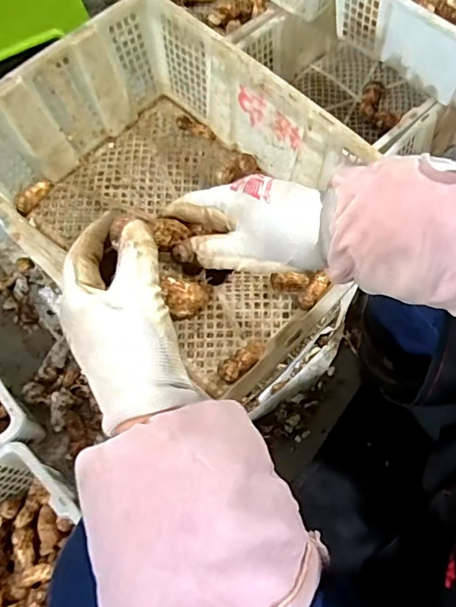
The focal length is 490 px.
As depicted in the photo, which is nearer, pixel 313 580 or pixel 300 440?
pixel 313 580

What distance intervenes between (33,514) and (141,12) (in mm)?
749

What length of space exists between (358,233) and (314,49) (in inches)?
40.52

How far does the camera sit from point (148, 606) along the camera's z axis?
0.801 feet

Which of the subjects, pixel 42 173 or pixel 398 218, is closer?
pixel 398 218

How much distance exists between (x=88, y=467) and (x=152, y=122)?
0.645 metres

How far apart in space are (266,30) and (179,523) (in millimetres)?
983

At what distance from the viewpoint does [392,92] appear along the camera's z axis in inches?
41.29

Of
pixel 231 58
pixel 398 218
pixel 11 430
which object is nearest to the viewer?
pixel 398 218

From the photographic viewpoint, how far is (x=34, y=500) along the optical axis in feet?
2.587

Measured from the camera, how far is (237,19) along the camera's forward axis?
1.085 meters

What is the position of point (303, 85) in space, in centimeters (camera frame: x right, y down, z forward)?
(18.1, -50.9, 111.4)

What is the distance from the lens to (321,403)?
85.0cm

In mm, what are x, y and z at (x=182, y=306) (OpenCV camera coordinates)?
(-29, 2, 344)

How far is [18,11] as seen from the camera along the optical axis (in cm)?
103.8

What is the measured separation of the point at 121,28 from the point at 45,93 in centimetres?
13.7

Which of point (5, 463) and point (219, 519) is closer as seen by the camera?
point (219, 519)

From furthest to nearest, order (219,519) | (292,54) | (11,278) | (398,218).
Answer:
(292,54) → (11,278) → (398,218) → (219,519)

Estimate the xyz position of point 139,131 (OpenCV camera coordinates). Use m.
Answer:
(-0.135, -0.274, 0.782)

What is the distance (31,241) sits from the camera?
1.806 feet

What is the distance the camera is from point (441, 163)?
1.081 ft

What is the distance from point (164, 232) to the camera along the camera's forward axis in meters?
0.369

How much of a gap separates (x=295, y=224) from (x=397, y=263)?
0.077 metres
